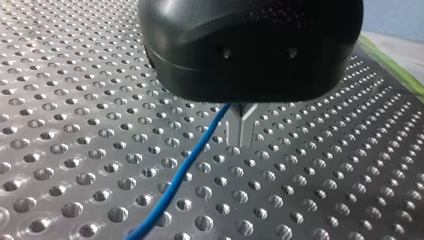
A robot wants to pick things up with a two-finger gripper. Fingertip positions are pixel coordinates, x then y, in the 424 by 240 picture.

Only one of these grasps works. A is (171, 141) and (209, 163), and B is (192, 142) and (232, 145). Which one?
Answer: B

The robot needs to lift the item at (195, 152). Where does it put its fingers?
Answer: [[182, 134], [227, 153]]

